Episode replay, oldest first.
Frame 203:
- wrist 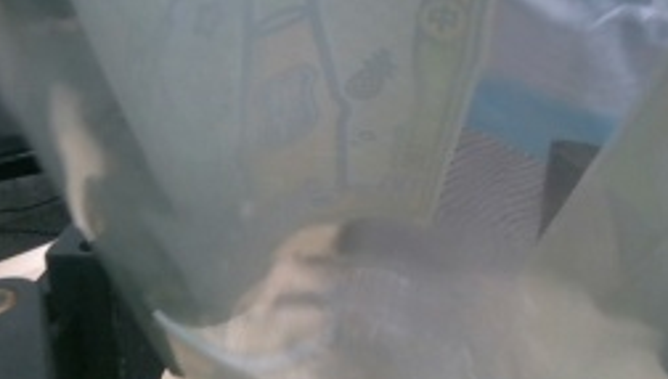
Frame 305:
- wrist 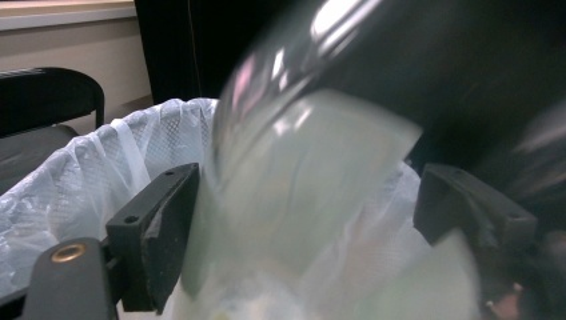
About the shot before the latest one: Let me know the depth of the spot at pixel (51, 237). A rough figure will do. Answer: The spot at pixel (51, 237) lies at roughly 1.3 metres from the camera.
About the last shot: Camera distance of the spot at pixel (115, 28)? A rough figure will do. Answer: The depth of the spot at pixel (115, 28) is 1.4 metres.
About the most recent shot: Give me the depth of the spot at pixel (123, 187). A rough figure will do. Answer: The z-distance from the camera to the spot at pixel (123, 187) is 0.2 metres.
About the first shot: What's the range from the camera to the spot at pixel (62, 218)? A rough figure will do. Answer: The depth at the spot at pixel (62, 218) is 1.4 metres.
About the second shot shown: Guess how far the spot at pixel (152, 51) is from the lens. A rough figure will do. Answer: The depth of the spot at pixel (152, 51) is 1.2 metres.
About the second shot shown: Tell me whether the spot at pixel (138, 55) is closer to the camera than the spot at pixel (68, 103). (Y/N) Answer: N
